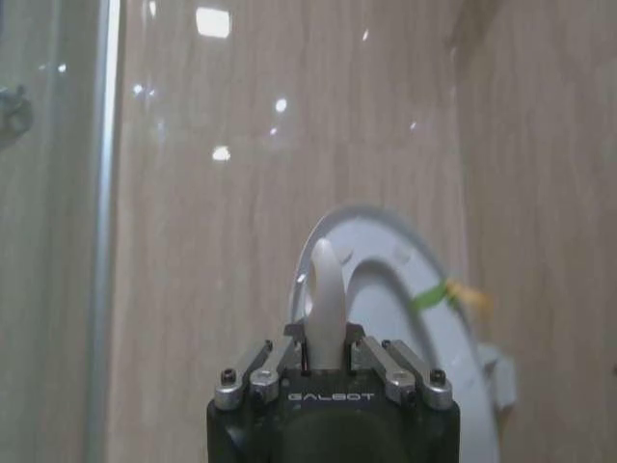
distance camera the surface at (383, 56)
around 1029 mm

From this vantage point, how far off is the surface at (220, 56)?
around 915 mm

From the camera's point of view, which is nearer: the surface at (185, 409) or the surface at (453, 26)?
the surface at (185, 409)

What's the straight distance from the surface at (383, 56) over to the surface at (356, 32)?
around 106 mm

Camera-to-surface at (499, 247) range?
around 932 mm

